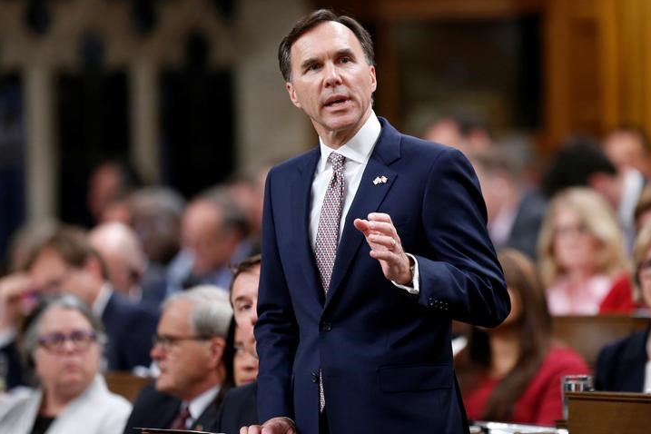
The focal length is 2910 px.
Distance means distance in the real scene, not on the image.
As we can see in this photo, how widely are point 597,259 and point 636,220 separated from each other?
28.3 inches

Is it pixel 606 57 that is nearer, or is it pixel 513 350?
pixel 513 350

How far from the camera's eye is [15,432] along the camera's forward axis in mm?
11485

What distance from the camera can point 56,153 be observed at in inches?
1063

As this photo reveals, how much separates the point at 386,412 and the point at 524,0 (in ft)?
63.7

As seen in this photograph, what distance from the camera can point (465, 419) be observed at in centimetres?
691

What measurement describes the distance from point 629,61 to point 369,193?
61.5 feet

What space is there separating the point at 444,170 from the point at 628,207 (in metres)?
12.2

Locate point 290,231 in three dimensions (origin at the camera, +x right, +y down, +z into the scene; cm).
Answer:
(-8, 4, 700)

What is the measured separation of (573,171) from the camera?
1812 cm

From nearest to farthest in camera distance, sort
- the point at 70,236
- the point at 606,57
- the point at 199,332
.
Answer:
1. the point at 199,332
2. the point at 70,236
3. the point at 606,57

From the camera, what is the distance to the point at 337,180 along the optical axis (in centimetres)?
695

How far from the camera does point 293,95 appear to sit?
279 inches

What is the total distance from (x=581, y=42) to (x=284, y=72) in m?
18.8

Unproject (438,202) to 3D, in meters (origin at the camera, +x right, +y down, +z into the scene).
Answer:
(0.26, -0.03, 6.66)

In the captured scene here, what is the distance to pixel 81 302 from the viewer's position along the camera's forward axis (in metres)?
11.9

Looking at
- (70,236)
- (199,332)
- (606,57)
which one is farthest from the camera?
(606,57)

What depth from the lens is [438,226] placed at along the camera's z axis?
6644 millimetres

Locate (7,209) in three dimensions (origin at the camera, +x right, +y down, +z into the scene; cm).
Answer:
(-296, -7, 2713)

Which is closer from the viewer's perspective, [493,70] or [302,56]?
[302,56]

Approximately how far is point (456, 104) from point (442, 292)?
20.6 meters

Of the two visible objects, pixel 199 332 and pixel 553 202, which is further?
pixel 553 202

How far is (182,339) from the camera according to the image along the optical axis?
1034cm
